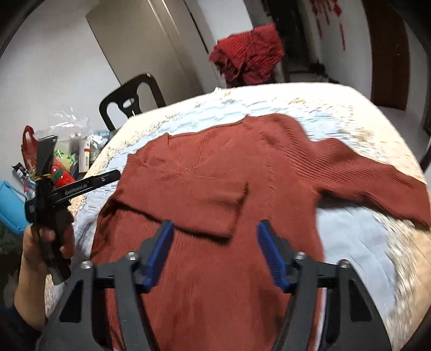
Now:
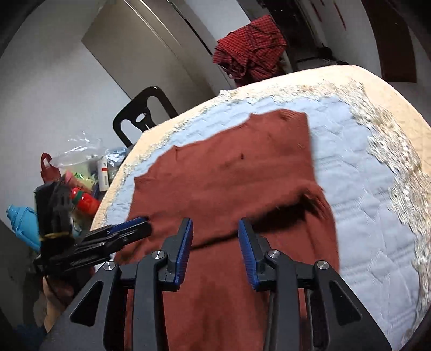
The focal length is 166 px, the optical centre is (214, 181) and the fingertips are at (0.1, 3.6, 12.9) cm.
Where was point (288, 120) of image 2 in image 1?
[283, 125]
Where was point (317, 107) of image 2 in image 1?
[308, 118]
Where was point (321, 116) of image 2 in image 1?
[311, 126]
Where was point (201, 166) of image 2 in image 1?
[193, 157]
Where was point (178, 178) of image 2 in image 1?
[169, 164]
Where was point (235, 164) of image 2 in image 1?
[228, 158]
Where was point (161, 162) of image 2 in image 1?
[152, 147]
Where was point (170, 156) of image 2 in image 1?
[161, 143]
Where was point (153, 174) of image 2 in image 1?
[142, 157]
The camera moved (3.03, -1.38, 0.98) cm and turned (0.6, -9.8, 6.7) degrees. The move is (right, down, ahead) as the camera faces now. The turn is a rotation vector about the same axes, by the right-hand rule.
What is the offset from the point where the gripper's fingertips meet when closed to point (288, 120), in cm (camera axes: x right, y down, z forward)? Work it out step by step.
In image 1: (283, 125)
Lens distortion: too large to triangulate
Depth ≈ 20.7 cm
Right of the camera ≈ 10.5 cm
Down from the camera ≈ -8.6 cm
From the fingertips = (right, down, depth) - fingertips = (10.5, -8.6, 20.7) - (0.1, 3.6, 12.9) = (10.4, -12.2, 7.8) cm
If I closed now, would that point be between the fingertips? no
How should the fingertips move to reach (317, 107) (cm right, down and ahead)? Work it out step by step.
In image 1: (308, 118)
Lens distortion: too large to triangulate
Depth ≈ 21.7 cm
Right of the camera ≈ 17.2 cm
Down from the camera ≈ -12.2 cm
From the fingertips = (right, down, depth) - fingertips = (17.2, -12.2, 21.7) - (0.1, 3.6, 12.9) = (17.1, -15.8, 8.8) cm
If I closed now, would that point be between the fingertips? no
